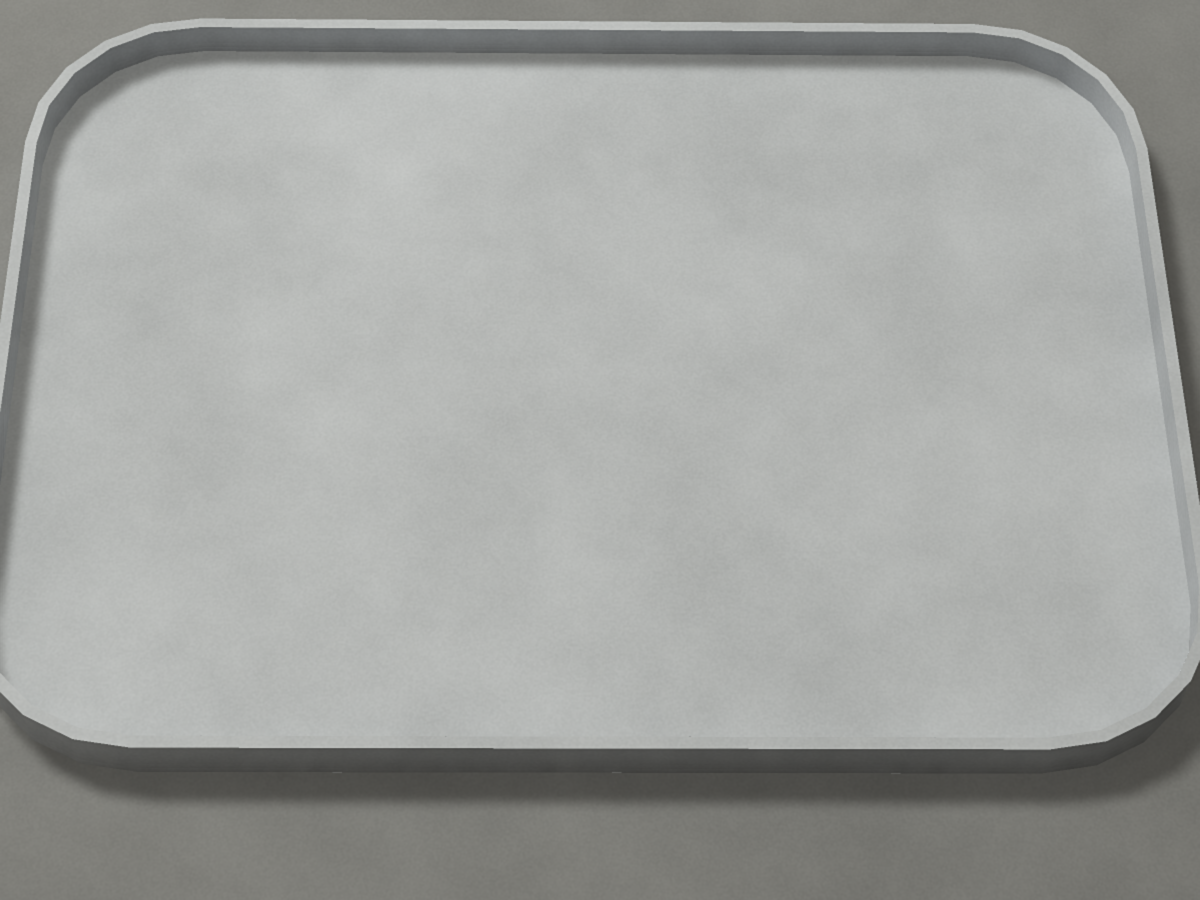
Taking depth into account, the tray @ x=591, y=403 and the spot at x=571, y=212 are 59 mm apart.
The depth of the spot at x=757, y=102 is 703 mm.
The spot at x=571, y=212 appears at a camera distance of 683 mm.
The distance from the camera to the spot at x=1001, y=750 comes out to 594 mm.
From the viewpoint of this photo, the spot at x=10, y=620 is 617 mm away.
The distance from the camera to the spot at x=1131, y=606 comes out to 624 mm.
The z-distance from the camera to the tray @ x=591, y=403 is 652 mm.
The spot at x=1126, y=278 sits 675 mm from the camera.
